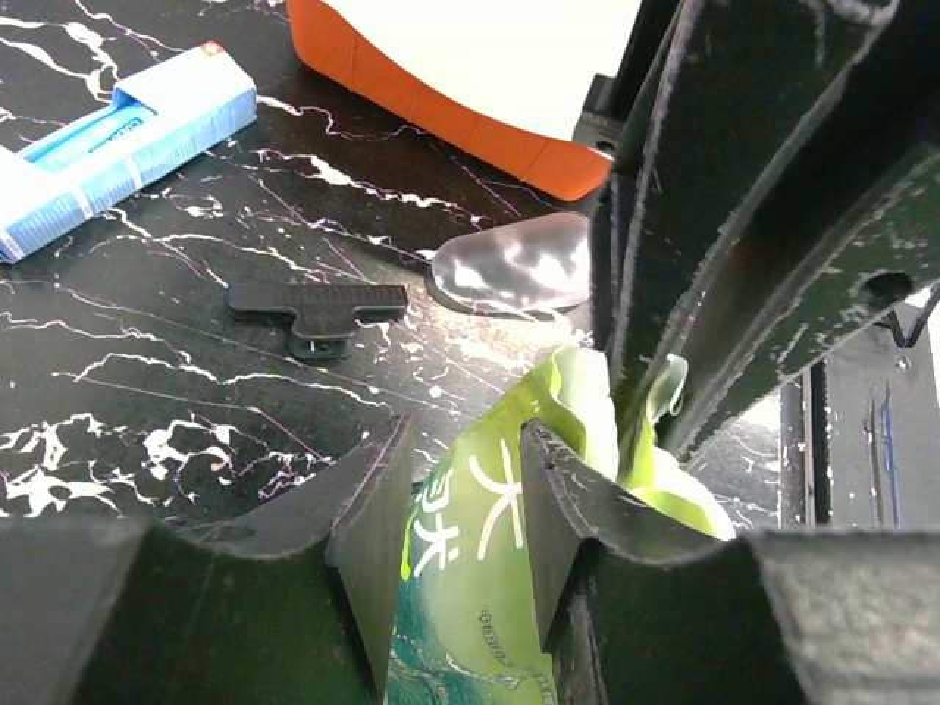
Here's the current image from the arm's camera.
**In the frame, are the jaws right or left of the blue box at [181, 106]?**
Right.

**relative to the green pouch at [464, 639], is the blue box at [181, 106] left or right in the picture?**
Left.

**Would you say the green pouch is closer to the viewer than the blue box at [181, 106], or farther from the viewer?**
Closer.

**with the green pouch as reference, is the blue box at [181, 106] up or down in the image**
Up.

